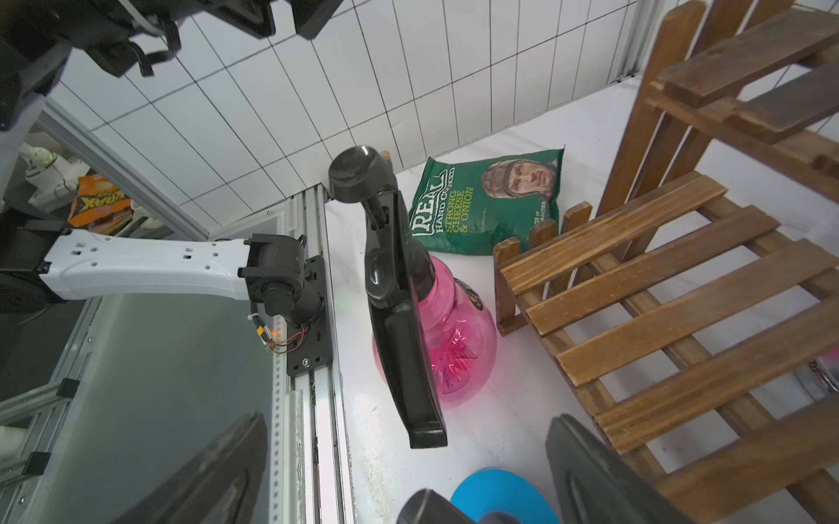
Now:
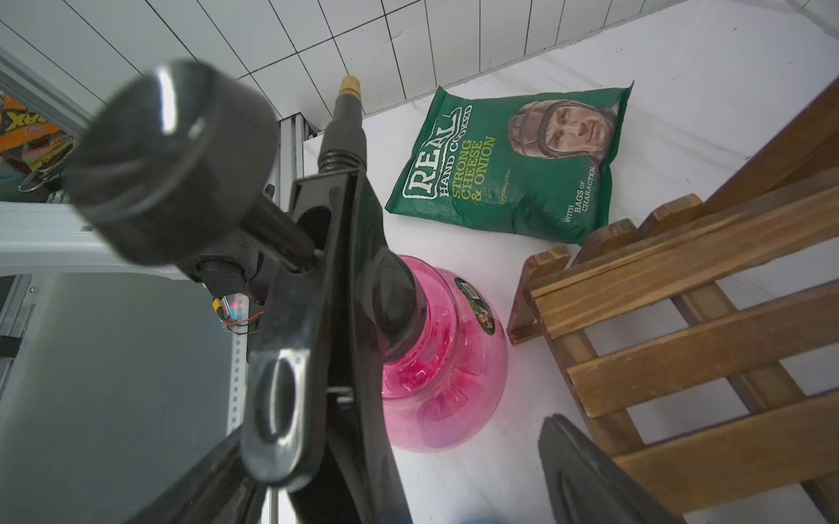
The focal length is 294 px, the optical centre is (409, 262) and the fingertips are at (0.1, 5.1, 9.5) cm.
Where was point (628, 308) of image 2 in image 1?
[559, 271]
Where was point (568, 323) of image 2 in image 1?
[525, 284]
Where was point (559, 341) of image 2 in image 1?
[521, 296]
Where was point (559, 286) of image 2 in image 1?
[517, 264]
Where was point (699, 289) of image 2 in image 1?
[600, 257]
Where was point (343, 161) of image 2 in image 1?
[389, 190]
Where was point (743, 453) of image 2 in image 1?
[628, 338]
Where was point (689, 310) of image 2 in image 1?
[596, 269]
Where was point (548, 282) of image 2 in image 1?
[510, 263]
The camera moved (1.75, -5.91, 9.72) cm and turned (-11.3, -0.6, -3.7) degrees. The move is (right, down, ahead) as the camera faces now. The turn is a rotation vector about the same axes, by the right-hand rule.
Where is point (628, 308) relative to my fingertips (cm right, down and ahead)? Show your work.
In image 1: (559, 271)
Lens distortion: small
With the camera's turn undone = (559, 271) rotated by (11.3, 0.6, 3.7) degrees = (565, 222)
Parallax in y = 222 - 308 = -86 px
Pixels from centre = 222 - 262 = -40 px
Depth = (focal length * move down - pixels from centre * move ahead) / parallax = (294 * (-5.91) - (-40) * 9.72) / (-86) = (-1737.54 - (-388.8)) / (-86) = -1348.74 / (-86) = 15.7 cm
Right of the camera ~ 11.8 cm
Down from the camera ~ 2.3 cm
From the fingertips = (right, down, depth) - fingertips = (11.8, 2.3, 15.7) - (0.1, 5.1, 9.5) = (11.7, -2.8, 6.2) cm
Between the fingers? no
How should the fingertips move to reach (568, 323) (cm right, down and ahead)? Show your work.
In image 1: (525, 284)
Lens distortion: small
With the camera's turn undone = (525, 284) rotated by (11.3, 0.6, 3.7) degrees = (529, 233)
Parallax in y = 233 - 323 = -90 px
Pixels from centre = 233 - 262 = -29 px
Depth = (focal length * move down - pixels from centre * move ahead) / parallax = (294 * (-5.91) - (-29) * 9.72) / (-90) = (-1737.54 - (-281.88)) / (-90) = -1455.66 / (-90) = 16.2 cm
Right of the camera ~ 8.8 cm
Down from the camera ~ 3.2 cm
From the fingertips = (right, down, depth) - fingertips = (8.8, 3.2, 16.2) - (0.1, 5.1, 9.5) = (8.7, -1.9, 6.7) cm
Between the fingers? no
